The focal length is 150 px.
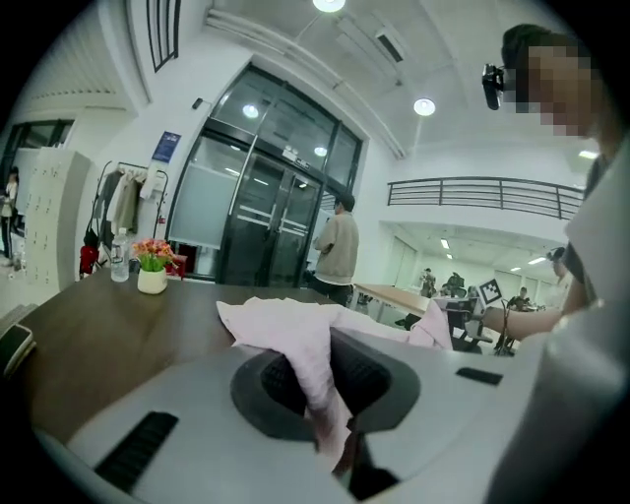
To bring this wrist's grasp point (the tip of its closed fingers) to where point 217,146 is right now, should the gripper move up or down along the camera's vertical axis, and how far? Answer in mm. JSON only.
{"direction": "up", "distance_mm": 1849}

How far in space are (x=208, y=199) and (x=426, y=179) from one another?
5037 millimetres

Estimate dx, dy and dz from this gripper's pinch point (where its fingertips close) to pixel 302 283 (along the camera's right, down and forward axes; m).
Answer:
(-0.363, 0.657, 3.288)

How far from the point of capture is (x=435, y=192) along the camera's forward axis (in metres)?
3.12

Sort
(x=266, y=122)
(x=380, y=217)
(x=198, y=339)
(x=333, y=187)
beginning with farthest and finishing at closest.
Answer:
(x=380, y=217)
(x=333, y=187)
(x=266, y=122)
(x=198, y=339)

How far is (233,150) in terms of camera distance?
6.744ft

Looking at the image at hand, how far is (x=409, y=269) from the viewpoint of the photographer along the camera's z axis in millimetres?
6372

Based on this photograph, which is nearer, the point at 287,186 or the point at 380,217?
the point at 287,186

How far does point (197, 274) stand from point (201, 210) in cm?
106.7

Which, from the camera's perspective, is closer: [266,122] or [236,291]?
[236,291]

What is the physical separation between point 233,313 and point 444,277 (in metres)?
7.80

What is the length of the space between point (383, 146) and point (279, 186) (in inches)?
142.87

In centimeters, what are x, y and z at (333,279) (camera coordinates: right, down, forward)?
(13.9, 23.4, 134.0)

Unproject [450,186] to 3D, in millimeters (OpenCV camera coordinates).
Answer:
(3346, -1698, 2836)

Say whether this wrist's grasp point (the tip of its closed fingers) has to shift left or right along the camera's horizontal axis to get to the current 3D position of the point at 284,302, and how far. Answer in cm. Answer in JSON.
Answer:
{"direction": "left", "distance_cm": 15.7}

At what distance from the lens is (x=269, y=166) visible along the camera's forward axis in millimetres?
2440

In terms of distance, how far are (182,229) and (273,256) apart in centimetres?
163.7

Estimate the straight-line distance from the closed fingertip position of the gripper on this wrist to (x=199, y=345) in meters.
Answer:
0.37

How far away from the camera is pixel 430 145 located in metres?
3.26

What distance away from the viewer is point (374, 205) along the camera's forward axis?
391.5cm

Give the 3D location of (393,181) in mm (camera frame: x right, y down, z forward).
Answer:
(2344, -2245, 4092)

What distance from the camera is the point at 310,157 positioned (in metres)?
2.94

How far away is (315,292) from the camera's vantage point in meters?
0.97

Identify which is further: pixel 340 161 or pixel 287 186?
pixel 340 161

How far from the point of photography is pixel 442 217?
288.1 cm

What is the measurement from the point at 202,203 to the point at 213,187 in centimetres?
31.0

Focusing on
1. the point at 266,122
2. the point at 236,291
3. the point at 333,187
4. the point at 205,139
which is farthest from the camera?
the point at 333,187
